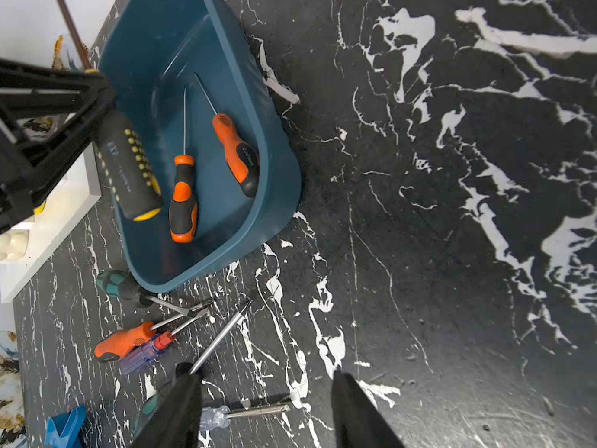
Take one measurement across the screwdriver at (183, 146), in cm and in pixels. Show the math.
True size ≈ 15.2 cm
Edges: (183, 95), (183, 243)
Apparent size = 243 − 95 = 148 px
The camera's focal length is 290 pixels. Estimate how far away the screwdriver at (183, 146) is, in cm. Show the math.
Depth = focal length × true size ÷ apparent size = 290 × 15.2 ÷ 148 = 29.8 cm
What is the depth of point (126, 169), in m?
0.206
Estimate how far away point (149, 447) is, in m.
0.063
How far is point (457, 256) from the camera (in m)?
0.165
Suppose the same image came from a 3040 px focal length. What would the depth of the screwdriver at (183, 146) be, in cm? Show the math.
Depth = focal length × true size ÷ apparent size = 3040 × 15.2 ÷ 148 = 312.2 cm
